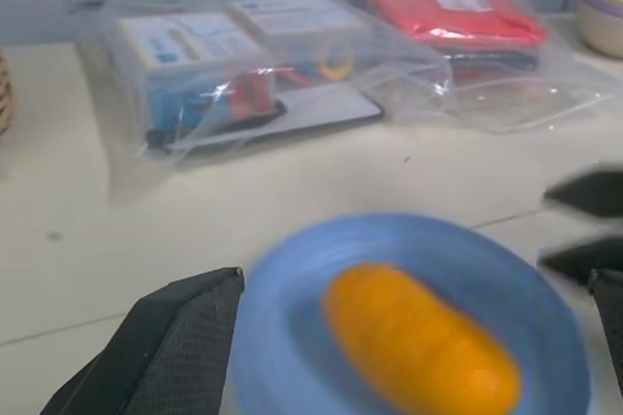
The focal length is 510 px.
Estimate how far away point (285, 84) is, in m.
0.447
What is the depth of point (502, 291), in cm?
31.1
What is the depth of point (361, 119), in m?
0.453
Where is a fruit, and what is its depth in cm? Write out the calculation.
Pixel: (432, 362)
Endpoints: (385, 399), (449, 307)
Span in pixels = sqrt((449 - 385)**2 + (399 - 307)**2) = 112 px
True span ~ 5.3 cm
Depth = focal length * true span / span in pixels = 510 * 5.3 / 112 = 24.1 cm
